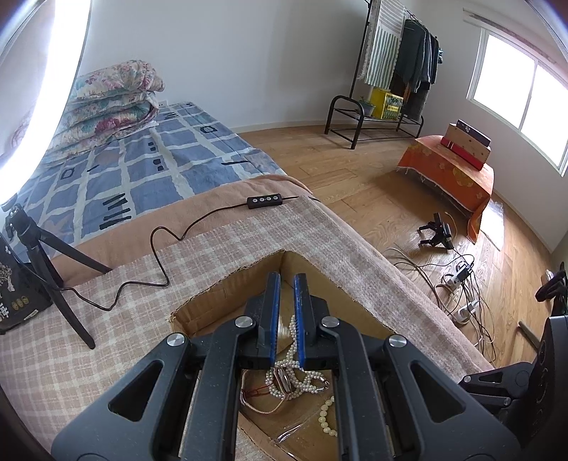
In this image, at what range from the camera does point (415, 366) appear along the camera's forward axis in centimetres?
5.2

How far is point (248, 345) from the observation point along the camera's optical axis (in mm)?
71

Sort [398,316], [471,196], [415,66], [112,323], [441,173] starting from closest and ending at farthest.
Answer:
[112,323] → [398,316] → [471,196] → [441,173] → [415,66]

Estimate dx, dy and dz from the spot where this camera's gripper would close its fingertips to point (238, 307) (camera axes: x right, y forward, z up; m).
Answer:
(-0.060, 0.129, -0.071)

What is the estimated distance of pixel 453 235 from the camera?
3.284 feet

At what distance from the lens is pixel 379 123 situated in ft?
7.32

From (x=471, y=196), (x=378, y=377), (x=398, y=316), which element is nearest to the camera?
(x=378, y=377)

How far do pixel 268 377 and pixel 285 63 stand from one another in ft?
5.89

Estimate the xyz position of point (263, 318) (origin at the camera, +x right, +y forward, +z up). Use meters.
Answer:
(-0.009, 0.085, -0.039)

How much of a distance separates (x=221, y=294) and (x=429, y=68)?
232.9cm

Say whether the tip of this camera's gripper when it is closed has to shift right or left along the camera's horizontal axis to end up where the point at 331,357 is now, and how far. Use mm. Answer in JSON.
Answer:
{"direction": "right", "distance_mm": 17}

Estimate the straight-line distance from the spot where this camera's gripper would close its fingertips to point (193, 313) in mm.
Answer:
143

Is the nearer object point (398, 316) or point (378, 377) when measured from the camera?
point (378, 377)

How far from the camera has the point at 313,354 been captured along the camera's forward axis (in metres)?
0.07

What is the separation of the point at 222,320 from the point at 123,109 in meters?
0.90

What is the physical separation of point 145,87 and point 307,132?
1.37 meters

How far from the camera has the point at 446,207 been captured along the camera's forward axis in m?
1.22

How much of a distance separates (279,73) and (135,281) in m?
1.67

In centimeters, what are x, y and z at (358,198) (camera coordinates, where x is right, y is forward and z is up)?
(38.5, 110.4, 13.6)

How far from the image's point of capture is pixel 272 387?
18.8cm

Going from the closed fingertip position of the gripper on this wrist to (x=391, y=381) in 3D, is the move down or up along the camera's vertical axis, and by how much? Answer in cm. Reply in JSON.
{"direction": "down", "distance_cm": 1.8}

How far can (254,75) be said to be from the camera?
1.29 metres

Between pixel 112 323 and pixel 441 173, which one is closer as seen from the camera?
pixel 112 323

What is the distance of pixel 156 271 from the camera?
0.28 metres

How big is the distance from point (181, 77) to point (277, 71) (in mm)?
710

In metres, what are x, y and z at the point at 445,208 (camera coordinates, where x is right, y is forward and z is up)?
(1.099, 1.203, 0.107)

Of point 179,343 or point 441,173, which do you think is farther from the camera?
point 441,173
